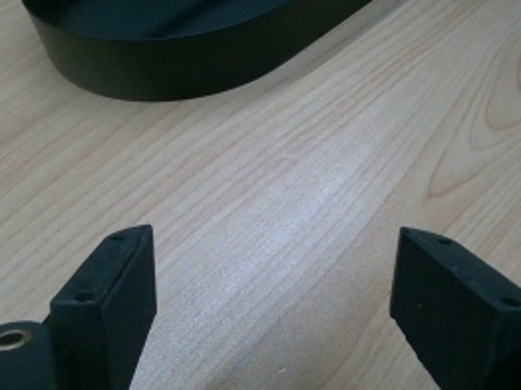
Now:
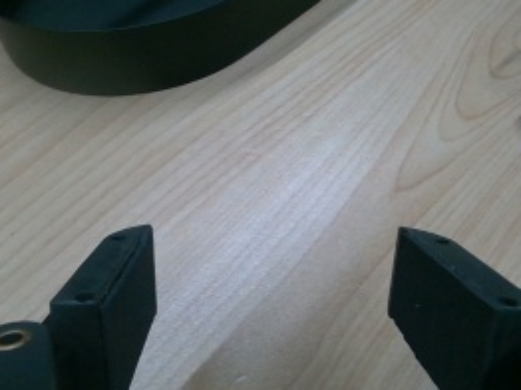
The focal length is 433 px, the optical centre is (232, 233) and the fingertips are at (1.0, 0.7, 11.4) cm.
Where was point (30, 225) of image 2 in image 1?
[76, 222]
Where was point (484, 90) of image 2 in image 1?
[513, 102]
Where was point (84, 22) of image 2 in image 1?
[122, 31]
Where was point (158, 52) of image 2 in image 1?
[197, 61]
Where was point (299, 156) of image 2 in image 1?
[333, 161]
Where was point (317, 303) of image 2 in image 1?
[353, 301]
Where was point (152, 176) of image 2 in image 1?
[192, 177]
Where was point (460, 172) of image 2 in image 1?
[491, 181]
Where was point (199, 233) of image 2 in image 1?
[239, 233]
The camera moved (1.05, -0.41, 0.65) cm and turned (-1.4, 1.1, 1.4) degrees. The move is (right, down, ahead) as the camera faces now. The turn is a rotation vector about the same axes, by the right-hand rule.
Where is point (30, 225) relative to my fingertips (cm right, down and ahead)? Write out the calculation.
In image 1: (76, 222)
Lens distortion: small
Without the rotation = (76, 222) rotated by (1.4, -1.1, -1.4) degrees = (66, 215)
Parallax in x = 66 - 30 = 36 px
Pixels from centre = 66 - 232 = -166 px
Depth = (focal length · move right - pixels from centre · move ahead) / parallax = (433 · 1.05 - (-166) · 0.65) / 36 = (454.65 - (-107.9)) / 36 = 562.55 / 36 = 15.6 cm
Right of the camera = (x - centre x) · depth / focal length = (30 - 232) · 15.6 / 433 = -7.3 cm
Down from the camera = (y - centre y) · depth / focal length = (225 - 233) · 15.6 / 433 = -0.3 cm
From the fingertips = (right, down, depth) - fingertips = (-7.3, -0.3, 15.6) - (1.0, 0.7, 11.4) = (-8.3, -1.0, 4.2) cm
Between the fingers? no
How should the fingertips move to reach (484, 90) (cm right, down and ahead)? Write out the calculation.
In image 1: (513, 102)
Lens distortion: small, but there's too little parallax to triangulate reliably
Estimated depth ≈ 17.3 cm
Right of the camera = (x - centre x) · depth / focal length = (484 - 232) · 17.3 / 433 = 10.1 cm
Down from the camera = (y - centre y) · depth / focal length = (90 - 233) · 17.3 / 433 = -5.7 cm
From the fingertips = (right, down, depth) - fingertips = (10.1, -5.7, 17.3) - (1.0, 0.7, 11.4) = (9.1, -6.4, 5.9) cm
Between the fingers? no
